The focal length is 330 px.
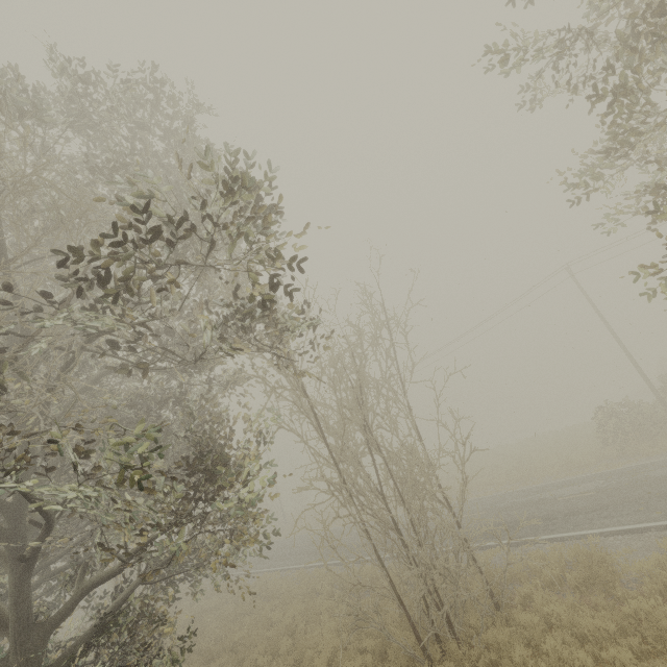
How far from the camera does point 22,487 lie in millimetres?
4641

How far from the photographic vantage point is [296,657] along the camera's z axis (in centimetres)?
1053

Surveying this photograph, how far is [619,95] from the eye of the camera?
5.11 metres

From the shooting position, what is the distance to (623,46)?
5.31 metres

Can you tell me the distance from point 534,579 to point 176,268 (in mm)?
13204

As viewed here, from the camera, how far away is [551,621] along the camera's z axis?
775cm

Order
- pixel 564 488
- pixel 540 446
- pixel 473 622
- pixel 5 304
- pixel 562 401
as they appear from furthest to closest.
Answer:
1. pixel 562 401
2. pixel 540 446
3. pixel 564 488
4. pixel 473 622
5. pixel 5 304

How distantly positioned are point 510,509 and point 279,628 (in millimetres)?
11492

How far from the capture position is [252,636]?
504 inches

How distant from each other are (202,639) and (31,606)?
38.3ft

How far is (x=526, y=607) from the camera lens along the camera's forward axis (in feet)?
30.2

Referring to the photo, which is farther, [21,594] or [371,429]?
[371,429]

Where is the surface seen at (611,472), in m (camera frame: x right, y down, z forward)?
(13.36, 6.69, 16.05)

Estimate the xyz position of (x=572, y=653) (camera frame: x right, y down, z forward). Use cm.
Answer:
(498, 667, 694)

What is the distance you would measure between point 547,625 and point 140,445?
34.4ft

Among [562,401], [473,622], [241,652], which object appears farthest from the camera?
[562,401]

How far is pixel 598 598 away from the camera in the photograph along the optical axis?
8.08 meters

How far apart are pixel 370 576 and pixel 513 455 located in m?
20.0

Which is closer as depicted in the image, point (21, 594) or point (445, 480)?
point (21, 594)

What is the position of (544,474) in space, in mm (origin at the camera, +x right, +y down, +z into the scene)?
(13151, 8800, 20781)

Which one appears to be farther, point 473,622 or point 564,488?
point 564,488
